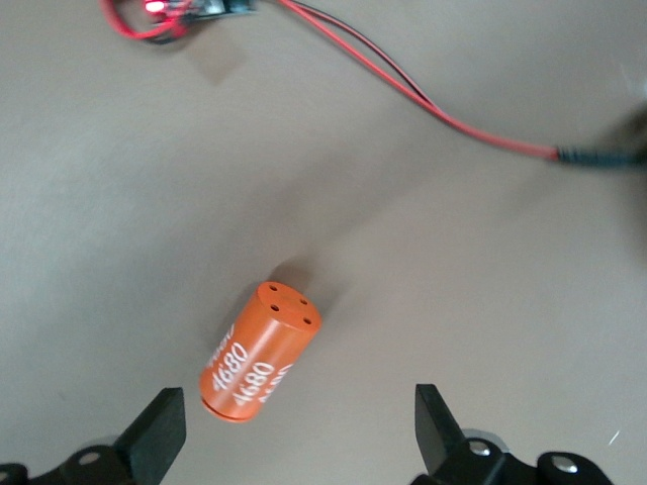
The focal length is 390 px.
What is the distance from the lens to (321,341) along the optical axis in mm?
274

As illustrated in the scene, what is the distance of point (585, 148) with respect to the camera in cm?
23.3

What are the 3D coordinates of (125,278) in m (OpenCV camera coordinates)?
(-0.124, 0.019, 0.241)

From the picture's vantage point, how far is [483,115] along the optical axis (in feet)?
0.72

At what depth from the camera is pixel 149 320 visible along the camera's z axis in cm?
25.5

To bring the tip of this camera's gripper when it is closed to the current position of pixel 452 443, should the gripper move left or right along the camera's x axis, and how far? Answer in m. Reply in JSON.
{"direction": "right", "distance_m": 0.047}

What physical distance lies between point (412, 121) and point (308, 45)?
0.07m

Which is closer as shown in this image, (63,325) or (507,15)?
(507,15)

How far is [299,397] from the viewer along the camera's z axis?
0.29m

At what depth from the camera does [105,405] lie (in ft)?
0.91

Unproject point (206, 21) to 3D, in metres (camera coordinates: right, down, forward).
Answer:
(-0.059, -0.110, 0.190)

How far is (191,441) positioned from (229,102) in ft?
0.82

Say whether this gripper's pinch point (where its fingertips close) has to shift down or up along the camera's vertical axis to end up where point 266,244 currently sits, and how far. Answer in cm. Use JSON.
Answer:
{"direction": "up", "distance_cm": 6.4}

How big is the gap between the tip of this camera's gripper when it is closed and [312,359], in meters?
0.12

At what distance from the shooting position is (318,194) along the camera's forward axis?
23.1cm

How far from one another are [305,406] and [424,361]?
9.5 centimetres

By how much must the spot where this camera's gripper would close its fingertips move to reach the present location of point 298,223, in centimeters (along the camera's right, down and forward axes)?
(-0.7, -7.6, 7.3)

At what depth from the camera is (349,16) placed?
0.20m

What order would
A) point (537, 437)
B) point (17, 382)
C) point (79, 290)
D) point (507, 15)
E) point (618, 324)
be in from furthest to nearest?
1. point (537, 437)
2. point (618, 324)
3. point (17, 382)
4. point (79, 290)
5. point (507, 15)

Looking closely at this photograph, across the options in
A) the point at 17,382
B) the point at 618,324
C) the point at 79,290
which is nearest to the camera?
the point at 79,290

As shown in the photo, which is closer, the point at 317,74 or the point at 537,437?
the point at 317,74

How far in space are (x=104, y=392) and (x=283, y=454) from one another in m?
0.14

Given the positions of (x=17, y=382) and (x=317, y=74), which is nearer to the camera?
(x=317, y=74)

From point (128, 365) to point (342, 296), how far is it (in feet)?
0.50

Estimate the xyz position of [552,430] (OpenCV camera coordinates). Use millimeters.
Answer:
(193, 157, 332)

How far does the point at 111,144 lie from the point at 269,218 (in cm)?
9.3

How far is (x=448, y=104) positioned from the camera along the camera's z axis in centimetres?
21.7
